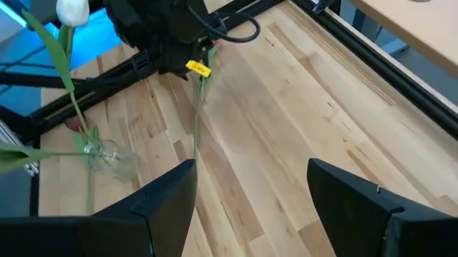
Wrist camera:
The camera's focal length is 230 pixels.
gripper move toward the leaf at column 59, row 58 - Left by 23.8 cm / up by 3.7 cm / forward by 21.7 cm
